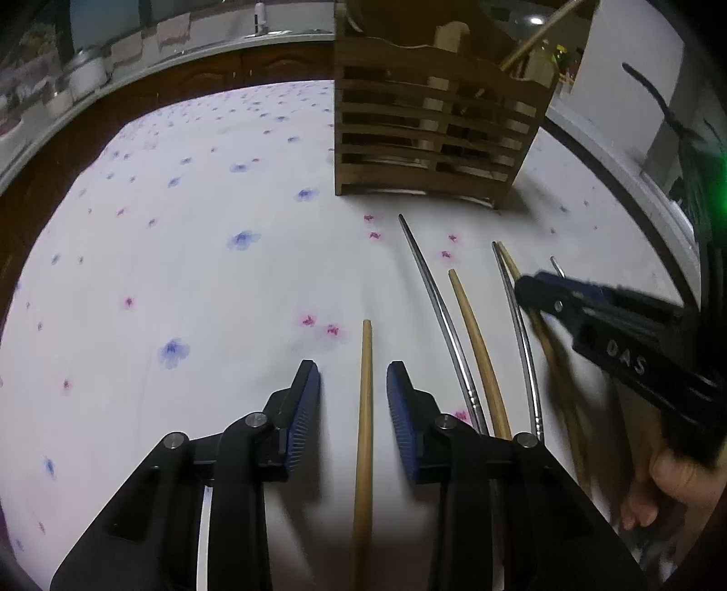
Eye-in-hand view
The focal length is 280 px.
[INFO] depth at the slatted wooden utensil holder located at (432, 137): 15.8 cm
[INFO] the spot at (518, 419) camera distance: 11.6 cm
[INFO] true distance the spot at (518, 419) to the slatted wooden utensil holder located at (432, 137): 17.7 cm
